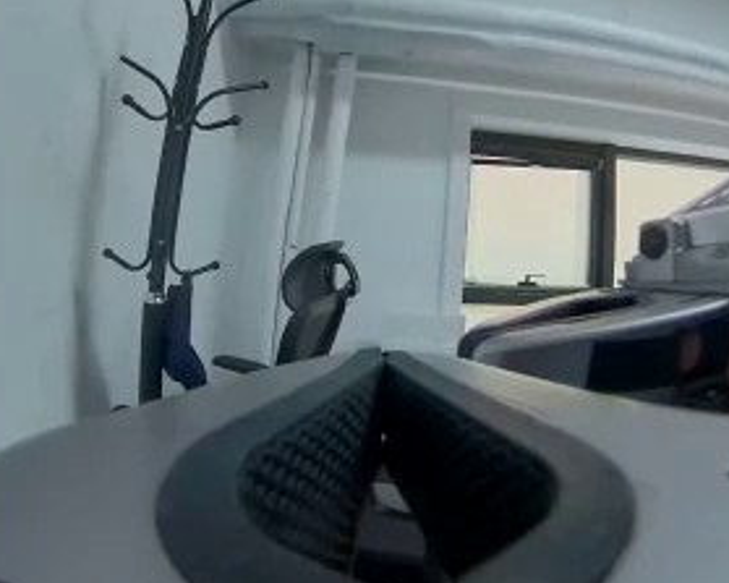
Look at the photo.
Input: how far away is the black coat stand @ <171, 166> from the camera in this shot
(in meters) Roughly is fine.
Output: approx. 0.8 metres
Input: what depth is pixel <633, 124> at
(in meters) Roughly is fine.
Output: approx. 1.8 metres
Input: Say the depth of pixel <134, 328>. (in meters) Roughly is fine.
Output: approx. 1.1 metres
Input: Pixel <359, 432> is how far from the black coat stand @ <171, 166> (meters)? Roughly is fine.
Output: approx. 0.8 metres
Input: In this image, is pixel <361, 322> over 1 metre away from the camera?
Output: yep
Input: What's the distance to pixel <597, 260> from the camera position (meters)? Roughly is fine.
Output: approx. 2.1 metres
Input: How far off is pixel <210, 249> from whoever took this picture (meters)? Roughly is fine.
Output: approx. 1.6 metres
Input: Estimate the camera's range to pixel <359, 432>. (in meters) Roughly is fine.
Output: approx. 0.1 metres
